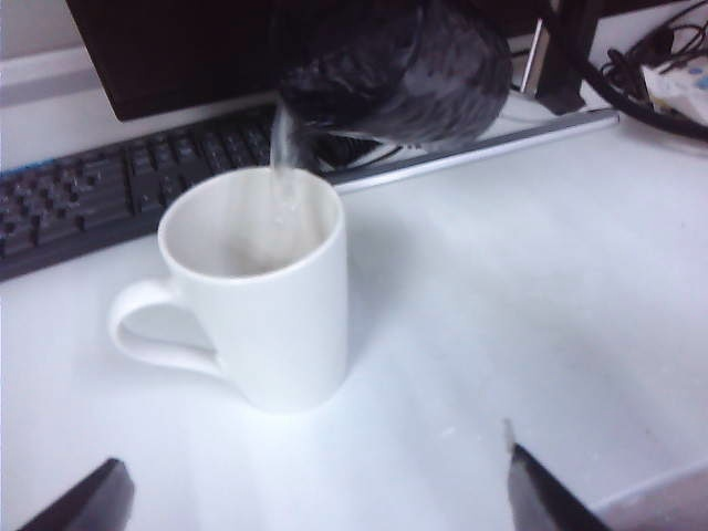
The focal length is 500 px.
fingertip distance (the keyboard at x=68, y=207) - 397 millimeters
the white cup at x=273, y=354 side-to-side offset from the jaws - 36 millimeters left
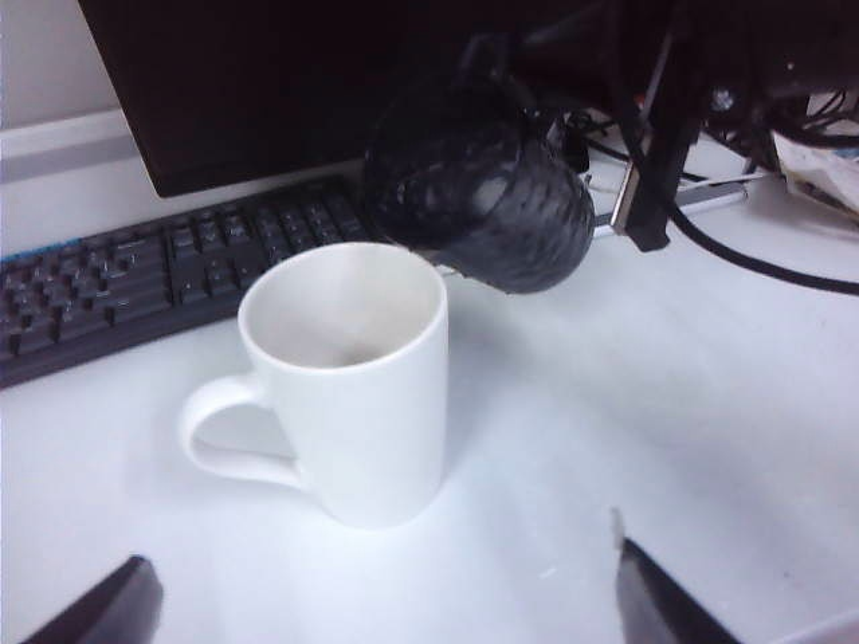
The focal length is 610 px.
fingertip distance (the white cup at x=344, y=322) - 197 millimeters
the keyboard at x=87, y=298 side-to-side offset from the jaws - 236 millimeters left
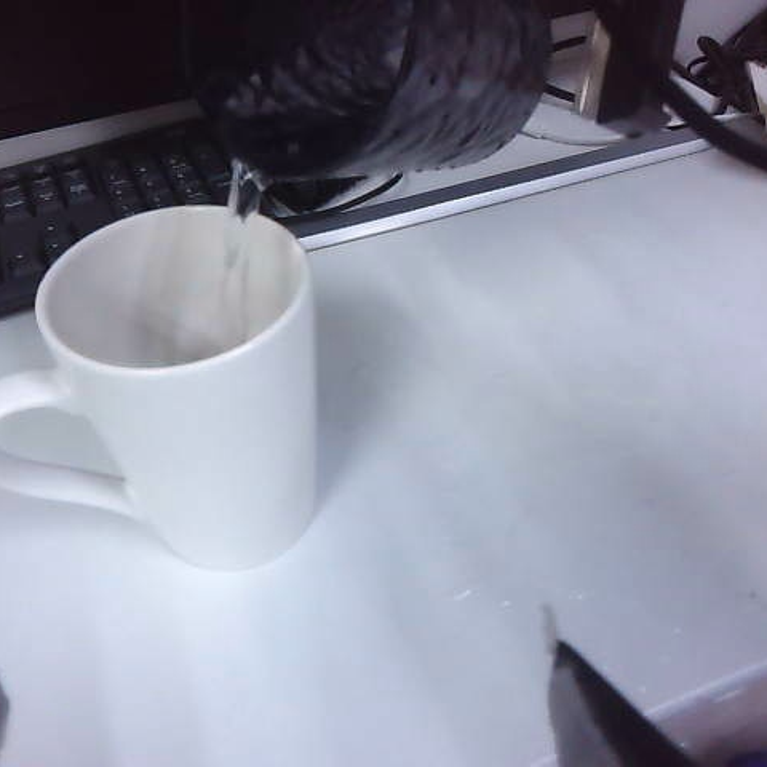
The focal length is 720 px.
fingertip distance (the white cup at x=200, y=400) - 123 millimeters
